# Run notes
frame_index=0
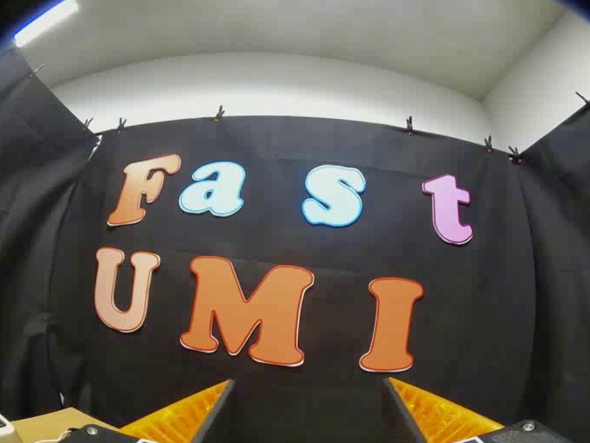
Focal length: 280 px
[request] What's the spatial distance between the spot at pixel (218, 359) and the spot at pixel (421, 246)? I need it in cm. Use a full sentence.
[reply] The distance separating the spot at pixel (218, 359) and the spot at pixel (421, 246) is roughly 69.4 cm.
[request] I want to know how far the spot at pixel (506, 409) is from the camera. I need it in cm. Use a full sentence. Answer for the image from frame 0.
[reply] Judging by eye, the spot at pixel (506, 409) is 48.7 cm from the camera.
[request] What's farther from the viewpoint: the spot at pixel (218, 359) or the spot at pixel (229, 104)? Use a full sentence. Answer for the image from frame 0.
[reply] Ranking the spot at pixel (218, 359) and the spot at pixel (229, 104) by depth, the farther comes out as the spot at pixel (229, 104).
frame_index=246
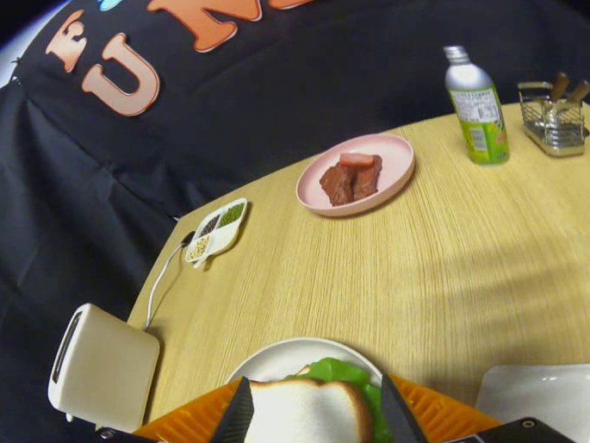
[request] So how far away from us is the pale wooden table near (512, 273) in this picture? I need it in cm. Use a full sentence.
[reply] The range from the camera to the pale wooden table near (512, 273) is 19.5 cm.
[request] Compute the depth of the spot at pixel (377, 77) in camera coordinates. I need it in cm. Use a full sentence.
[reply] Looking through the camera, the spot at pixel (377, 77) is about 47.6 cm away.
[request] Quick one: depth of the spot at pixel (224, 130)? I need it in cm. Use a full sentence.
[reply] Along the camera's viewing axis, the spot at pixel (224, 130) is 70.9 cm out.
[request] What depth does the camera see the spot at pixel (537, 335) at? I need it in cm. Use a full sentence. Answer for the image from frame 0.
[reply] The distance between the lens and the spot at pixel (537, 335) is 61.4 cm.
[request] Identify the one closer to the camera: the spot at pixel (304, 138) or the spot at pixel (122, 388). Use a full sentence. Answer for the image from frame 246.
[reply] Weighing the spot at pixel (304, 138) against the spot at pixel (122, 388) for camera distance, the nearer is the spot at pixel (122, 388).
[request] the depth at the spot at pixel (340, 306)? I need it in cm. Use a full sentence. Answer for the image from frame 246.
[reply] From the lens, the spot at pixel (340, 306) is about 28.4 cm away.
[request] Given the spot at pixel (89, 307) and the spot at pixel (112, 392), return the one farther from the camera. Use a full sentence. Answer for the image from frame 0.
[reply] Comparing the spot at pixel (112, 392) and the spot at pixel (89, 307), the more distant object is the spot at pixel (89, 307).
